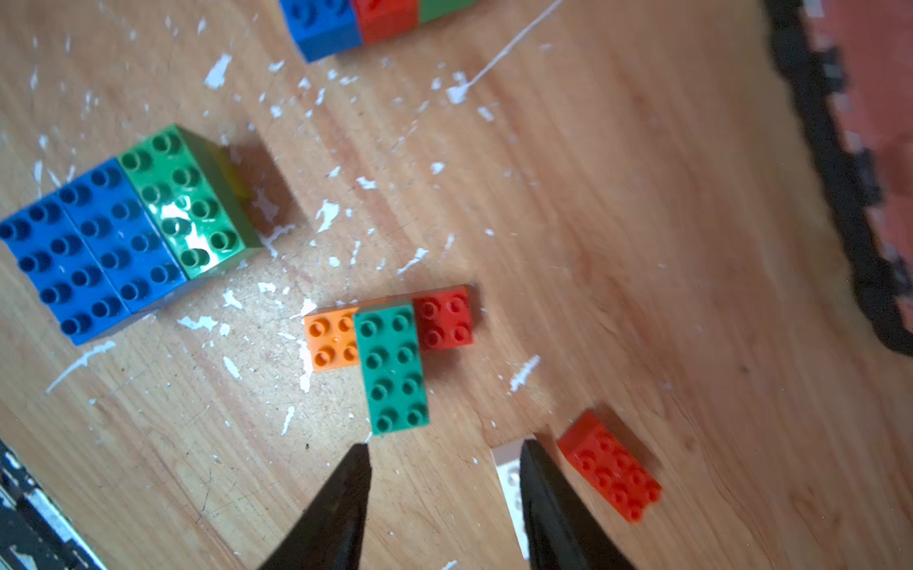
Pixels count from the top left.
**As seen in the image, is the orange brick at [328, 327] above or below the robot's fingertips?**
above

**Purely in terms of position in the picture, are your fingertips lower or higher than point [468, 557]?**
higher

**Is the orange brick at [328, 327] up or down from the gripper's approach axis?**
down

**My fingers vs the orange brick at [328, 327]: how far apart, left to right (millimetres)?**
71 mm to the left

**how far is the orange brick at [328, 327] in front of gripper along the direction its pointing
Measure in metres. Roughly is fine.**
approximately 0.09 m

